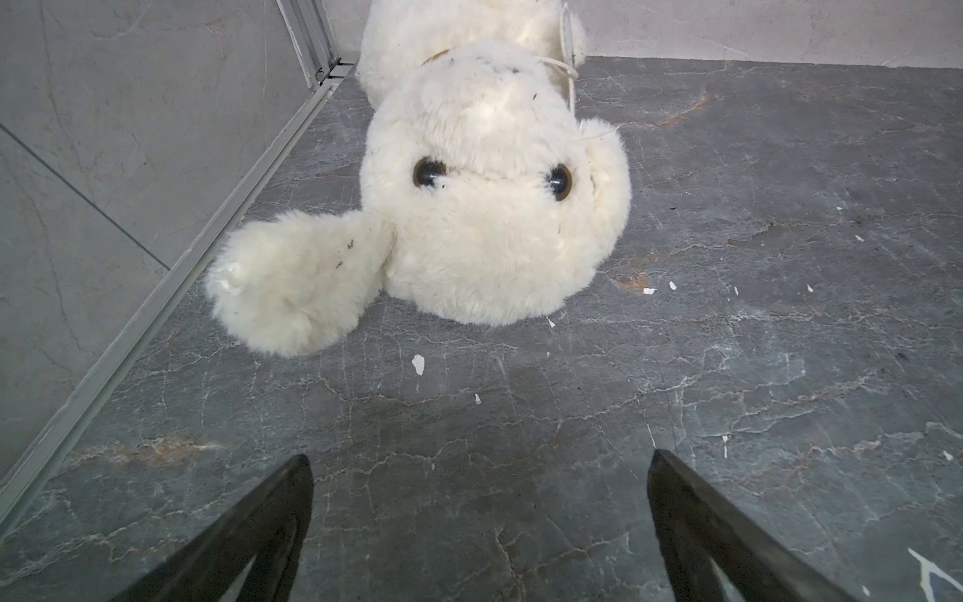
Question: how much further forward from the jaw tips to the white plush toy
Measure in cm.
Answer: 6.7 cm.

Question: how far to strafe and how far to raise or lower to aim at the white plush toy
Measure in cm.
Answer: 0.2 cm right; 5.1 cm up.

